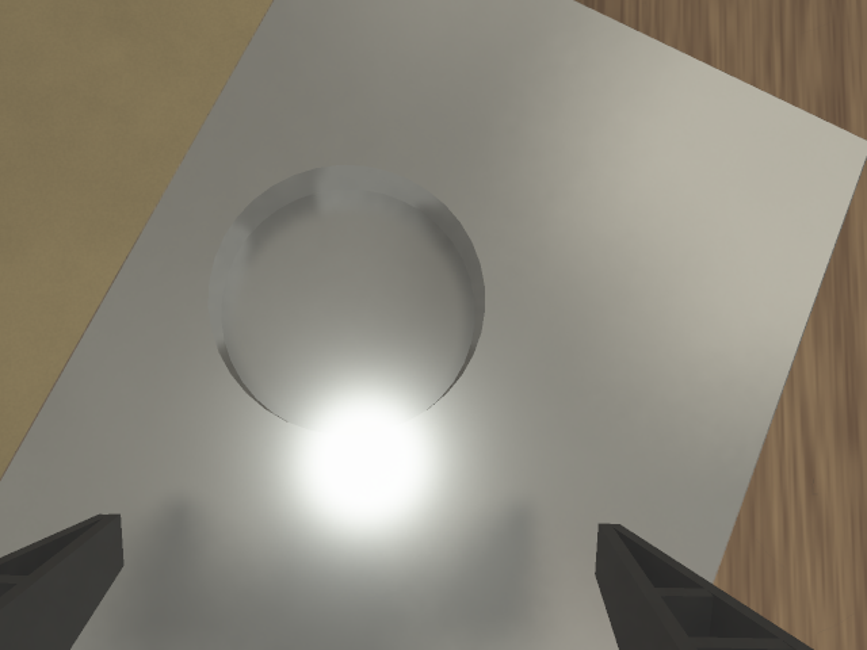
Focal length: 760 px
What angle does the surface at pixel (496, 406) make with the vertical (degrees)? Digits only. 90
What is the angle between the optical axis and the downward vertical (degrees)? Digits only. 11
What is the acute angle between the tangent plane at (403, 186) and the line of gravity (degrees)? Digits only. 0
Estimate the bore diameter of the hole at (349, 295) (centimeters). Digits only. 5
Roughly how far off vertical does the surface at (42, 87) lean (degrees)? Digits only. 90
